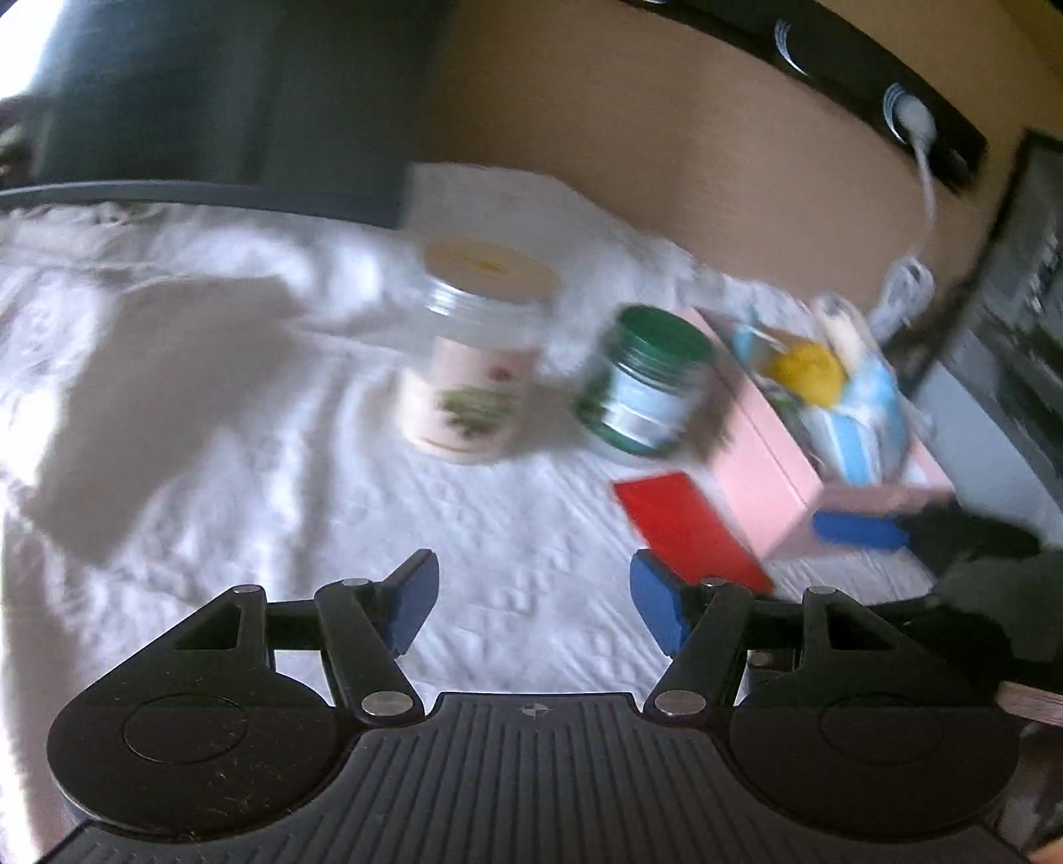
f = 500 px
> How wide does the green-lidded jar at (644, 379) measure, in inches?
2.6 in, roughly.
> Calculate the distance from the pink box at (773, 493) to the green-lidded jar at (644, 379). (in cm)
About 10.0 cm, straight-line.
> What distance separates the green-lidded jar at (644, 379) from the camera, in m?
Around 0.266 m.
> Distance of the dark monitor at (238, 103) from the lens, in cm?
22.6 cm, roughly.
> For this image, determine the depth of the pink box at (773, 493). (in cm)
26.2 cm or so.
